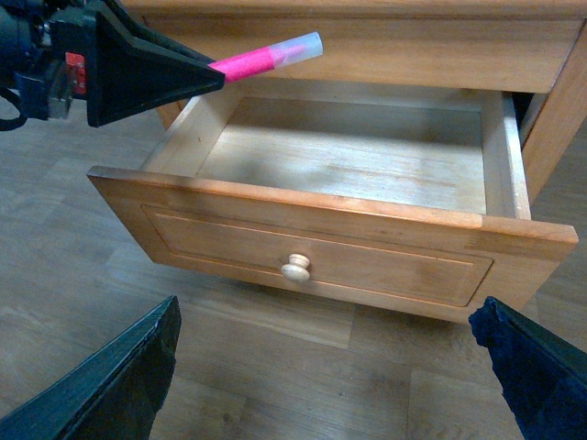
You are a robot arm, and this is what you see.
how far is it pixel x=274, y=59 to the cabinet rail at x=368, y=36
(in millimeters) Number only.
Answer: 115
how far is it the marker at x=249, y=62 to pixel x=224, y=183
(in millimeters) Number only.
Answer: 91
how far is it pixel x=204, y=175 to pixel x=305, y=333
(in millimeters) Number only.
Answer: 329
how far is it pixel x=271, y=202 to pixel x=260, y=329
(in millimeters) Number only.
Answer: 422
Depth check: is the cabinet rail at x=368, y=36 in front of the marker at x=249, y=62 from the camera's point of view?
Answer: No
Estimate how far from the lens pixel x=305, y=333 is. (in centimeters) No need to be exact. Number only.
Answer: 63
